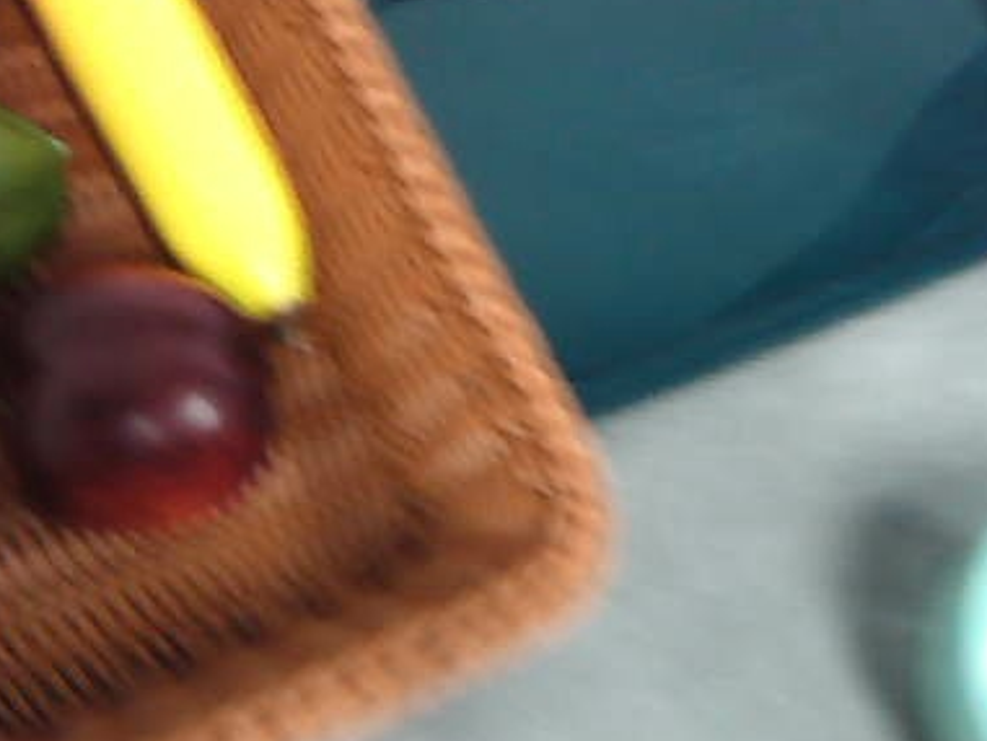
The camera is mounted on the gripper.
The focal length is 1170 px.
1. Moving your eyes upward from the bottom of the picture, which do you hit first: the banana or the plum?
The plum
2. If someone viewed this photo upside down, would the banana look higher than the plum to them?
No
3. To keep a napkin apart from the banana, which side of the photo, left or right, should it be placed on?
Right
